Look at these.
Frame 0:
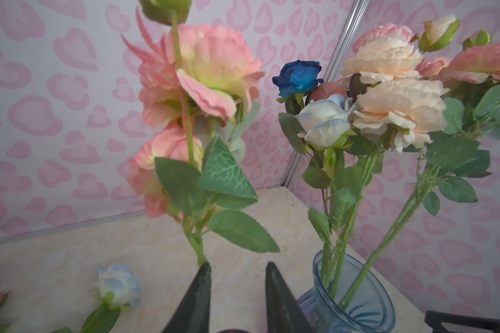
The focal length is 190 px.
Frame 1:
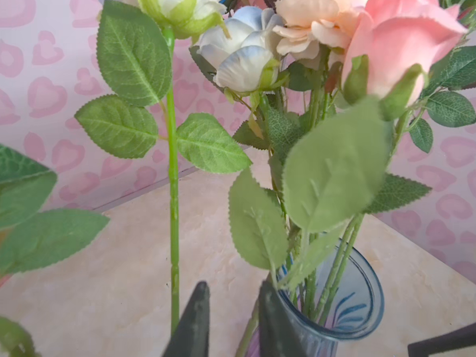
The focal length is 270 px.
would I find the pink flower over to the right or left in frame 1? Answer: right
